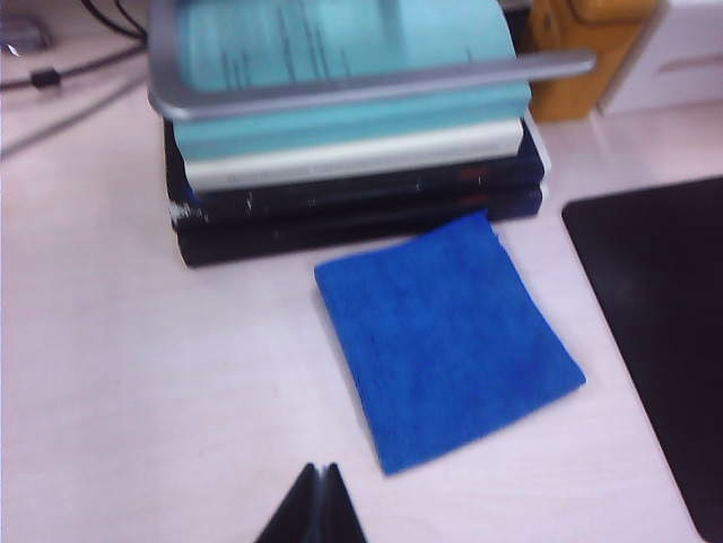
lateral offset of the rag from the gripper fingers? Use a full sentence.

The horizontal offset in the image from the tool tip to the rag is 63 mm to the right.

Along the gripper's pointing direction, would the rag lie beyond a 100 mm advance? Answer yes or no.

Yes

